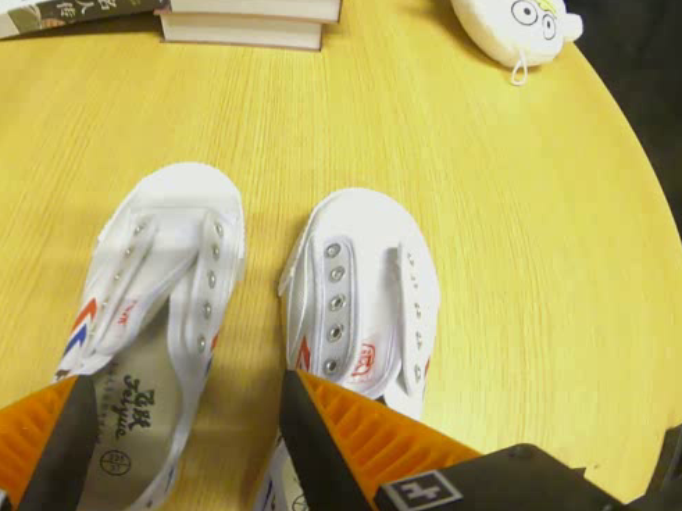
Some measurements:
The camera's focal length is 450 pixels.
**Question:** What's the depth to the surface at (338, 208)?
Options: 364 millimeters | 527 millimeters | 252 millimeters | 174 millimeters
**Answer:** 252 millimeters

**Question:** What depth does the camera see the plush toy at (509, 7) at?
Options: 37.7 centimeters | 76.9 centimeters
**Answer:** 37.7 centimeters

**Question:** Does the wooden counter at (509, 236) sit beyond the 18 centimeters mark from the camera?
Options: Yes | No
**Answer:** Yes

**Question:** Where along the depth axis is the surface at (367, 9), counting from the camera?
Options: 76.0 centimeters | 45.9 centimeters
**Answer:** 45.9 centimeters

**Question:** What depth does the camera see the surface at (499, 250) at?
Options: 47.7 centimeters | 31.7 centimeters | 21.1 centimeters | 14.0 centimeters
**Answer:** 31.7 centimeters

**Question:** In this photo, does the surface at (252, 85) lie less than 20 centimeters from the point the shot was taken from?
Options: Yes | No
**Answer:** No

